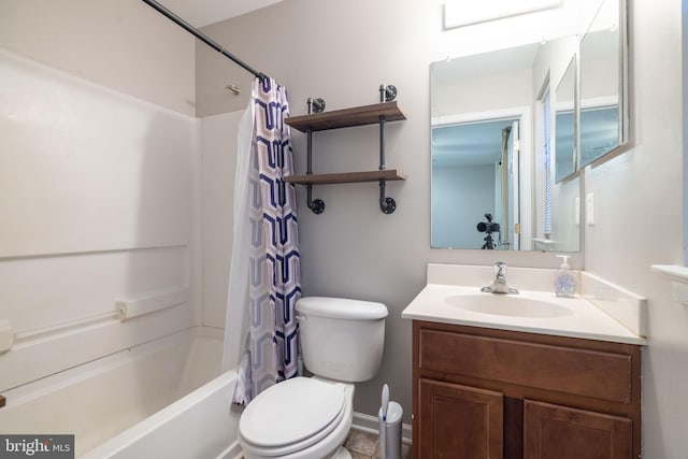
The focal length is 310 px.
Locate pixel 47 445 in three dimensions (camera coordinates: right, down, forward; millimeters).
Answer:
(-1213, 885, 1273)

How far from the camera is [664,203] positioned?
72cm

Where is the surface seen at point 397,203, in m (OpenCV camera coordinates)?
(0.28, -0.13, 1.62)

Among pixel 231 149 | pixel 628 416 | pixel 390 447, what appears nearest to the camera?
pixel 628 416

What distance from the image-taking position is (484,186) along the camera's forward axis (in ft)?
4.85

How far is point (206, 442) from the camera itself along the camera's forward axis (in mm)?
1414

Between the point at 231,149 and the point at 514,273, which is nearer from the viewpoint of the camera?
the point at 514,273

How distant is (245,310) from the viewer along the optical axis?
65.7 inches

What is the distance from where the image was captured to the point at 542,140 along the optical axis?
139 cm

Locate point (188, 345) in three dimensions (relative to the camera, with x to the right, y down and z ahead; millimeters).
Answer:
(-1059, 792, 2121)

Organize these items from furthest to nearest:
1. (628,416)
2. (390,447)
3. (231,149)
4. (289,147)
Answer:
(231,149) → (289,147) → (390,447) → (628,416)

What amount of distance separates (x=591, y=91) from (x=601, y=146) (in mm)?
244

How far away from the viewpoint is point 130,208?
5.93ft

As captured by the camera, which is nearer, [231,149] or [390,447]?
[390,447]

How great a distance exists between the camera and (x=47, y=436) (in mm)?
1353

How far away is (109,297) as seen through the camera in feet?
5.57

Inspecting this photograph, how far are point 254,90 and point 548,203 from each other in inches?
60.9

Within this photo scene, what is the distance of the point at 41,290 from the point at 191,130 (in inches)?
50.6

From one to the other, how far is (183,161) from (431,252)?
175cm

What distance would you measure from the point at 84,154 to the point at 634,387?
2379 mm

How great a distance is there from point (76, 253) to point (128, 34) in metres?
1.29

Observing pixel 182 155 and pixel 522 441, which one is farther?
pixel 182 155

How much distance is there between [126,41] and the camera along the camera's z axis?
1812 millimetres
